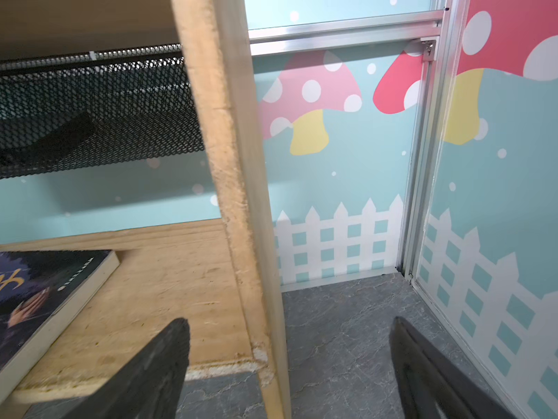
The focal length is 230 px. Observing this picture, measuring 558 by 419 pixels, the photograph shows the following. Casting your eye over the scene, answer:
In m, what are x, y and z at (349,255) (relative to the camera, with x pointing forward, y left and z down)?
(0.525, -0.159, 0.095)

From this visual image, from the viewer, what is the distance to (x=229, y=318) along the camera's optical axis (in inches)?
7.72

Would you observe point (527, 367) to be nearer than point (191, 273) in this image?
No

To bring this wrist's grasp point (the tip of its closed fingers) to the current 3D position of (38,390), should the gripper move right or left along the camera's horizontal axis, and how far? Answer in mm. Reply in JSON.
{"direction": "left", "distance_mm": 162}

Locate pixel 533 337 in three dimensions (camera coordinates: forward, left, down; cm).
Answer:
(28.8, -32.5, 15.2)

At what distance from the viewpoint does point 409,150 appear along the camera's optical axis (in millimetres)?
433

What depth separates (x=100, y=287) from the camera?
24.6cm

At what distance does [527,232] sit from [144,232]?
0.49m

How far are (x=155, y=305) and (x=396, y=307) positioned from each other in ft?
1.33

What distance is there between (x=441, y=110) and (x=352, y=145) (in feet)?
0.49

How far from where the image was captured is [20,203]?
1.379 ft

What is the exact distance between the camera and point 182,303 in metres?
0.22

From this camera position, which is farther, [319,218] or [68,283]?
[319,218]

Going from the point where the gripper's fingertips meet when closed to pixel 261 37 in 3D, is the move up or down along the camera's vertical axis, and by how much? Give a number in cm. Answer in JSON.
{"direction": "up", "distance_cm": 27.0}

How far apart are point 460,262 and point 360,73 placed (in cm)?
34.3

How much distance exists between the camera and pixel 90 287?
0.23 metres

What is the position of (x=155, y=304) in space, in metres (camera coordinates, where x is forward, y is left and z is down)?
(0.219, 0.111, 0.079)

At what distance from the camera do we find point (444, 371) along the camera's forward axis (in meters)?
0.07

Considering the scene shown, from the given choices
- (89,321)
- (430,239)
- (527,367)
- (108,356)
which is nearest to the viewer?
(108,356)

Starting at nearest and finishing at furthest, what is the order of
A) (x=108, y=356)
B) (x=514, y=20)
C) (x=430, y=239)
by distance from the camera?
(x=108, y=356)
(x=514, y=20)
(x=430, y=239)

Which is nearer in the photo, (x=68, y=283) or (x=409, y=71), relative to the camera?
(x=68, y=283)

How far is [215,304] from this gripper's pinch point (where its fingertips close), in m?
0.13

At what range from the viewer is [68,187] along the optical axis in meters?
0.42

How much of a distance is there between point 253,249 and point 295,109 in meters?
0.32

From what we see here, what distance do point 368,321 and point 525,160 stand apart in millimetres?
316

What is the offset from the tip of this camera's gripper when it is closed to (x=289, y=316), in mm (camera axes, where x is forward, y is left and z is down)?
(349, -18, 141)

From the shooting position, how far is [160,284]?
0.789ft
